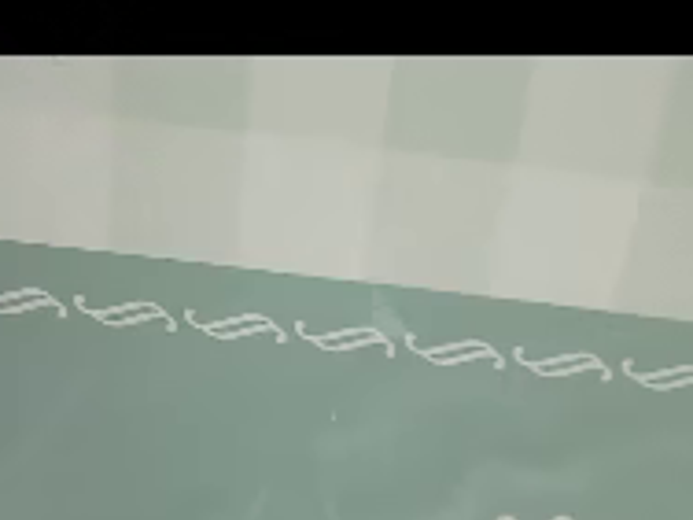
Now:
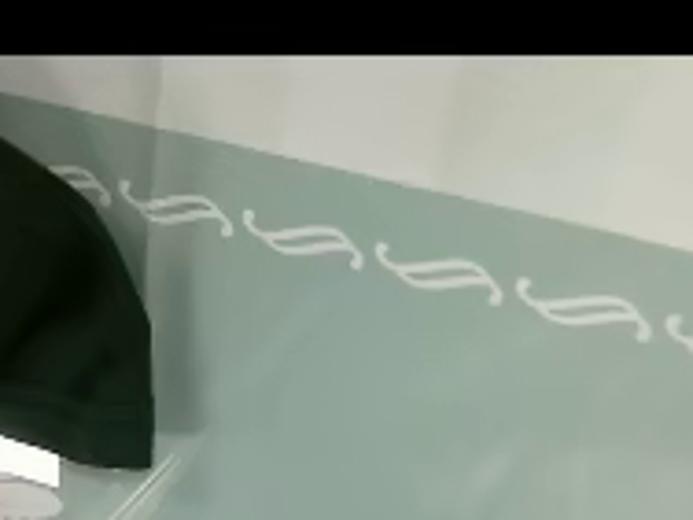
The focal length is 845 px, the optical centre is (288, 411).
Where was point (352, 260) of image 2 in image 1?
[57, 310]
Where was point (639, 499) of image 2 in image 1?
[304, 459]
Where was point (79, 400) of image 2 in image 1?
out of view
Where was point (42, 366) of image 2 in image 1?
out of view
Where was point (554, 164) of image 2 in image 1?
[189, 222]
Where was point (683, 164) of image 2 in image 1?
[273, 214]
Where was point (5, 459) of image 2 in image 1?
out of view
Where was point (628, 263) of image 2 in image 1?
[255, 286]
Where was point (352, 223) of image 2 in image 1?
[51, 282]
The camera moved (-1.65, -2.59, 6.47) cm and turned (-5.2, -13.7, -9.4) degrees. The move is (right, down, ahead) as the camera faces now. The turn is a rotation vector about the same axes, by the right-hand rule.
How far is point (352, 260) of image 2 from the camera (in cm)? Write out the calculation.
Same point in image 1: (57, 310)
Lens distortion: small
Without the rotation = (57, 310) rotated by (5.2, 13.7, 9.4) degrees = (287, 216)
Shift in x = 287 − 352 = -65 px
Pixels from centre = 287 − 288 = -1 px
Depth = (focal length × move right − pixels from centre × move ahead) ÷ shift = (845 × (-1.65) − (-1) × 6.47) ÷ (-65) = (-1394.25 − (-6.47)) ÷ (-65) = -1387.78 ÷ (-65) = 21.4 cm
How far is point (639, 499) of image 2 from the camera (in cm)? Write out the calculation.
Same point in image 1: (304, 459)
Lens distortion: small
Without the rotation = (304, 459) rotated by (5.2, 13.7, 9.4) degrees = (508, 402)
Shift in x = 508 − 639 = -131 px
Pixels from centre = 508 − 288 = 220 px
Depth = (focal length × move right − pixels from centre × move ahead) ÷ shift = (845 × (-1.65) − 220 × 6.47) ÷ (-131) = (-1394.25 − 1423.4) ÷ (-131) = -2817.65 ÷ (-131) = 21.5 cm
